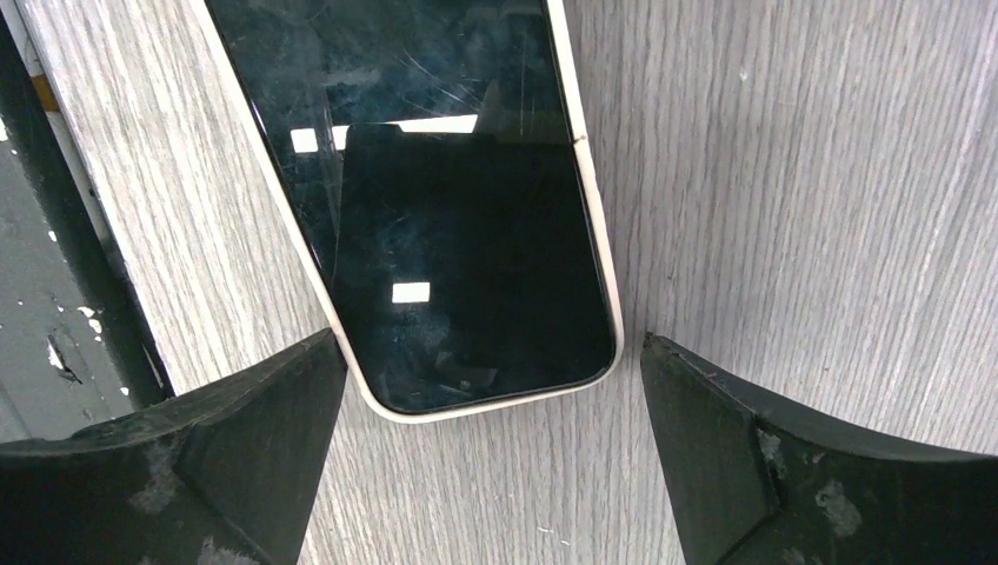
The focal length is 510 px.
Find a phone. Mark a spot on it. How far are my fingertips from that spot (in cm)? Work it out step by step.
Where the fingertips would meet: pixel (491, 341), depth ≈ 14.9 cm
Phone: pixel (410, 94), depth ≈ 11.2 cm
Forward = object depth - fingertip depth = 11.2 - 14.9 = -3.7 cm
Right of the fingertips ≈ -1.7 cm
Down from the fingertips ≈ -5.9 cm
Total distance = √(forward² + right² + down²) = √((-3.7)² + (-1.7)² + (-5.9)²) = 7.2 cm
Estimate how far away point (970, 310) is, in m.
0.145
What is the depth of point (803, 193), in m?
0.132
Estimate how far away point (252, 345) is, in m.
0.154
